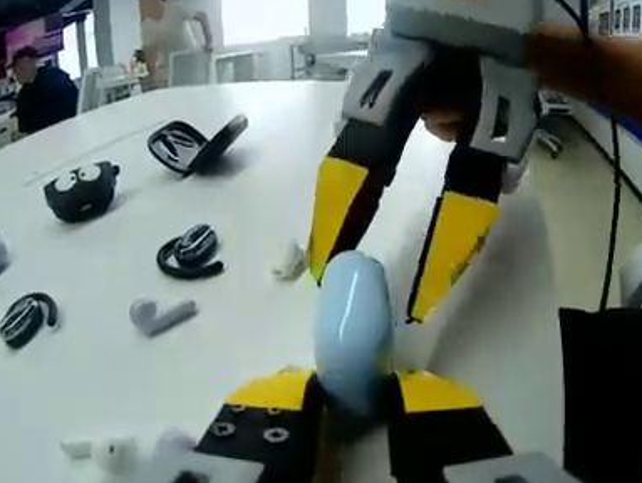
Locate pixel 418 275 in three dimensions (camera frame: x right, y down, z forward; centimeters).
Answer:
(3.2, 1.2, 11.6)

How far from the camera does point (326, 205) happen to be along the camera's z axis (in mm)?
134

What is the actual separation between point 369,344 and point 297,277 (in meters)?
0.10

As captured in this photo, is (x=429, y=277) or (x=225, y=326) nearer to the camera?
(x=429, y=277)

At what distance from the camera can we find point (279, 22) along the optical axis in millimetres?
4343

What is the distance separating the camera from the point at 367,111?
0.472 ft

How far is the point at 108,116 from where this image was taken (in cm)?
70.4

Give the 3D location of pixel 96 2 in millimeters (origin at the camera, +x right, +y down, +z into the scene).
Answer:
(-4067, -3928, 4164)

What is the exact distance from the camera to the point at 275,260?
0.628 feet

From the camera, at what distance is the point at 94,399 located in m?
0.12

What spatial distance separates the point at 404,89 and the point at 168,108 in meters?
0.67

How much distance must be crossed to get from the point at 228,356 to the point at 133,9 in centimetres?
676.2

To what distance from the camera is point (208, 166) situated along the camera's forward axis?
0.33m

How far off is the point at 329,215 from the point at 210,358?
0.08 metres

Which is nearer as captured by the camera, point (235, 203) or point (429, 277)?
point (429, 277)

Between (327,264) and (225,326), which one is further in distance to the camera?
(225,326)

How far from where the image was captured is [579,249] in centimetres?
130.3

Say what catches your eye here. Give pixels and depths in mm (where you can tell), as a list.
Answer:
- open black case [196, 145]
- black ear-hook bud [190, 252]: 195 mm
- round black case [81, 192]: 245 mm
- gray earbud [163, 314]: 155 mm
- pale blue case [352, 331]: 93 mm
